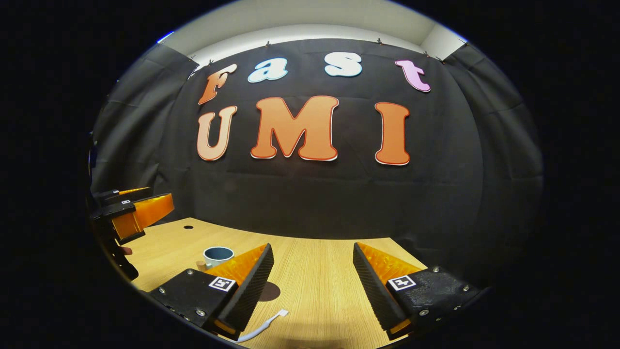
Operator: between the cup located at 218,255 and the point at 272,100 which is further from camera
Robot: the point at 272,100
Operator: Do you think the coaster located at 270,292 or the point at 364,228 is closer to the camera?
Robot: the coaster located at 270,292
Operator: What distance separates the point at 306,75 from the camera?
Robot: around 565mm
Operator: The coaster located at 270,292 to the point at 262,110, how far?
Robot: around 738mm
